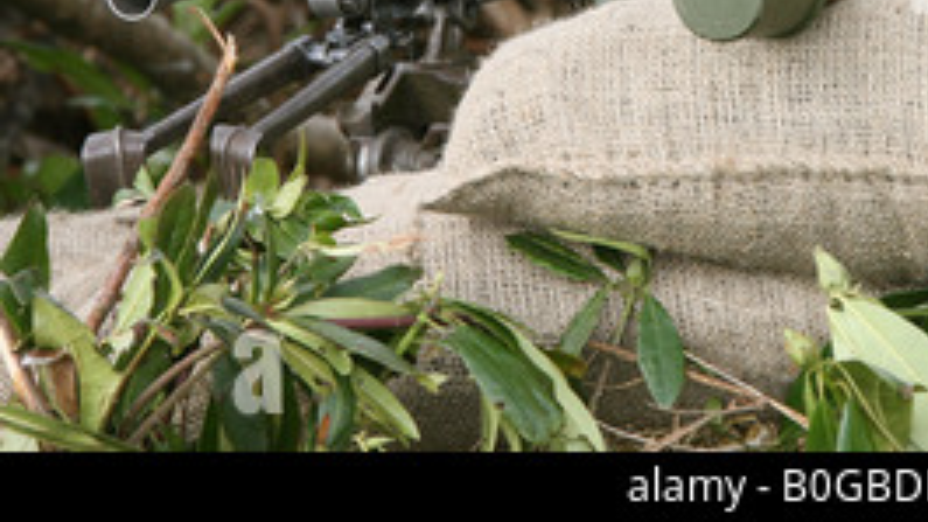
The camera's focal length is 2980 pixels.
What's the depth of the burlap sandbag near column 922, row 134 in this frame?
A) 80 cm
B) 55 cm
C) 166 cm
D) 115 cm
-> C
Say the depth of the twig near column 169, row 176.
A) 154 cm
B) 254 cm
C) 419 cm
D) 93 cm
-> A
Where along the depth axis is the bipod leg near column 134, row 145, counting from the camera?
A) 182 cm
B) 85 cm
C) 40 cm
-> A
How far does the camera sit from the spot at pixel column 663, row 117?
A) 99 cm
B) 167 cm
C) 58 cm
-> B
For this image, determine the depth of the spot at pixel column 835, row 173.
A) 165 cm
B) 286 cm
-> A
How far away from the viewer does the spot at pixel column 471, row 162 sit?
A) 166 cm
B) 79 cm
C) 349 cm
D) 733 cm
-> A
What depth does the camera see the spot at pixel column 779, row 159 at?
A) 249 cm
B) 73 cm
C) 166 cm
D) 110 cm
-> C
